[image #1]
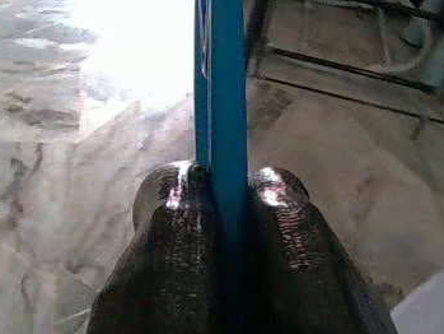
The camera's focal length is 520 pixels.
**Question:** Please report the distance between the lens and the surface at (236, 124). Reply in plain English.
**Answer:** Depth: 0.083 meters.

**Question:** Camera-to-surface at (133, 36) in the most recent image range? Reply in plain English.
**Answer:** It's 1.496 meters away.

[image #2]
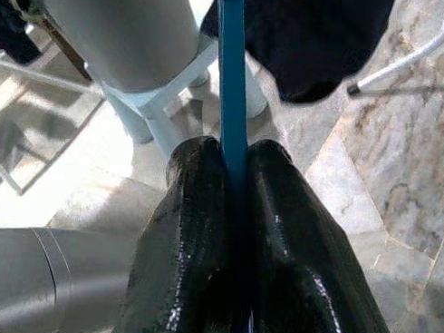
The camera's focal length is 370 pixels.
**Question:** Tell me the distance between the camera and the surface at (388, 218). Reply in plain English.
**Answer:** About 0.806 meters.

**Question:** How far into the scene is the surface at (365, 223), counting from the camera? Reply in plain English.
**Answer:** It's roughly 0.815 meters from the lens.

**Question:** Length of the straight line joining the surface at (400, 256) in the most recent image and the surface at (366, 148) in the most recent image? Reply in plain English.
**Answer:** Just about 0.270 meters.

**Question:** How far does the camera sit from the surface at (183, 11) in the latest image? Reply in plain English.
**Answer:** It's 0.777 meters away.

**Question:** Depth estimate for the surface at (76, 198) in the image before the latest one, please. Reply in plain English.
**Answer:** Its depth is about 1.037 meters.

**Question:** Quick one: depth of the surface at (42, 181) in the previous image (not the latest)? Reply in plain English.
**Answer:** 1.049 meters, roughly.

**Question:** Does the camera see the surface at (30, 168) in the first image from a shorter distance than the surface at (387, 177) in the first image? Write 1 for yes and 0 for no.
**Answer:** 1

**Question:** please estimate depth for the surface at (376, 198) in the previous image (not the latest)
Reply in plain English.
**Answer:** Close to 1.175 meters.

